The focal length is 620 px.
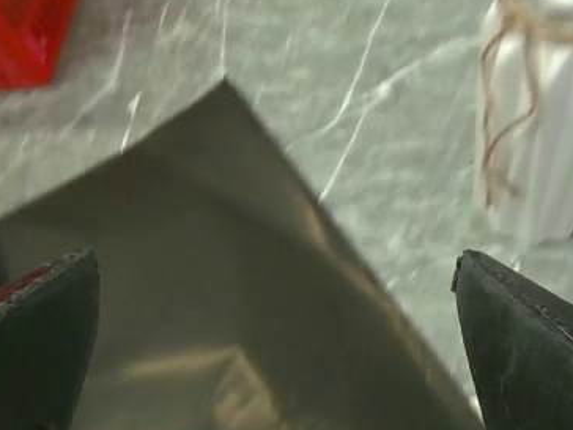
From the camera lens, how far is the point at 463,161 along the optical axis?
473 mm

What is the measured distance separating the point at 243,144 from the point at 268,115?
3.4 centimetres

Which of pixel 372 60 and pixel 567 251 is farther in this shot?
pixel 372 60

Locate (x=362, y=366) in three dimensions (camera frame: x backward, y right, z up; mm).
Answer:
(-427, 52, -103)

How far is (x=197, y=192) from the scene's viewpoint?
51.9 centimetres

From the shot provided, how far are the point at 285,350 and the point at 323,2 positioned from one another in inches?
12.81

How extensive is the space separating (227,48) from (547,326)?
0.525m

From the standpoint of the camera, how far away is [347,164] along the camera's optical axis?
0.497 meters

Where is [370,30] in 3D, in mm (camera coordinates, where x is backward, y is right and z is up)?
(-547, 76, 165)

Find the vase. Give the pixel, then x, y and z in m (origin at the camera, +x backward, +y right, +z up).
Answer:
[570, 114], at (-0.297, 0.139, 0.049)

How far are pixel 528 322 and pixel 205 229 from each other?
414 mm

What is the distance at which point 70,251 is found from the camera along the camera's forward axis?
0.527 m

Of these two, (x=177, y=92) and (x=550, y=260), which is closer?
(x=550, y=260)

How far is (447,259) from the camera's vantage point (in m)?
0.445

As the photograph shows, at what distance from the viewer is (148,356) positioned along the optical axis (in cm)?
46.9

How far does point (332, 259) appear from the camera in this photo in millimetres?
466

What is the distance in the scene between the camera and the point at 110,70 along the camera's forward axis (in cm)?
60.5
